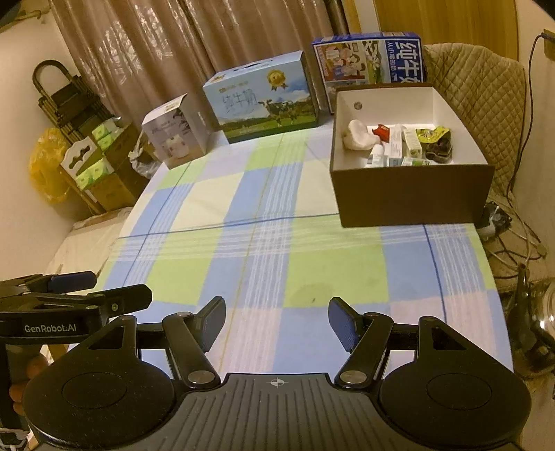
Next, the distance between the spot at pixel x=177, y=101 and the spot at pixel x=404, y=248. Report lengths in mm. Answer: 698
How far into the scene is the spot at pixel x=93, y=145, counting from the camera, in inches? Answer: 52.2
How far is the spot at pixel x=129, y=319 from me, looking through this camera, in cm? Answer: 8.1
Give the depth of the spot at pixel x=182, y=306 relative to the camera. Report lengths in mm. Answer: 411
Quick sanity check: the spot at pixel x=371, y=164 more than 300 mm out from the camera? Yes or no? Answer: Yes
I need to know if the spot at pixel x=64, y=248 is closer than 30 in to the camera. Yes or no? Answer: No
